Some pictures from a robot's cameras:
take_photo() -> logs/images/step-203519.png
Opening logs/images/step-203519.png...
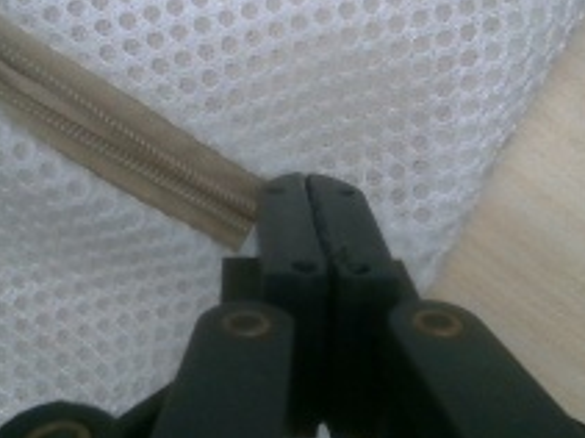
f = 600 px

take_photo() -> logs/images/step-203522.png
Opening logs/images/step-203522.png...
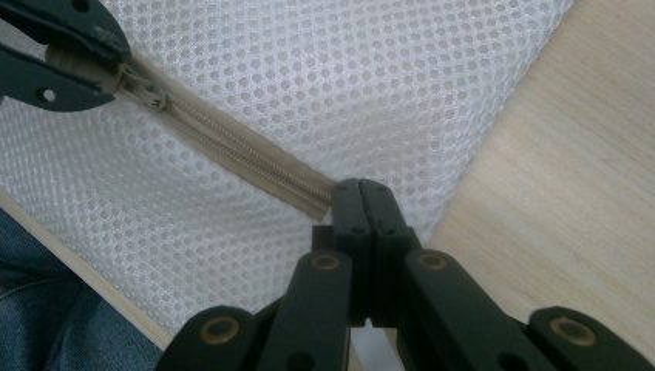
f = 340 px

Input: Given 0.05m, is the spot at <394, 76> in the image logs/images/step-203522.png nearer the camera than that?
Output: no
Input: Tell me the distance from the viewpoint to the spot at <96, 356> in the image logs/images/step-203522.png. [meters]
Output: 0.183
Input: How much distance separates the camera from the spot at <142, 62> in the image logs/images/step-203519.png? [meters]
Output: 0.110
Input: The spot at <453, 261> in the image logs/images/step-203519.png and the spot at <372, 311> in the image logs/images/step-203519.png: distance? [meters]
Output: 0.054
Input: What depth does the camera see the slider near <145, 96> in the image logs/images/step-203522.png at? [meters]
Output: 0.111
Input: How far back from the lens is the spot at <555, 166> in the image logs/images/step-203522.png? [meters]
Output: 0.110
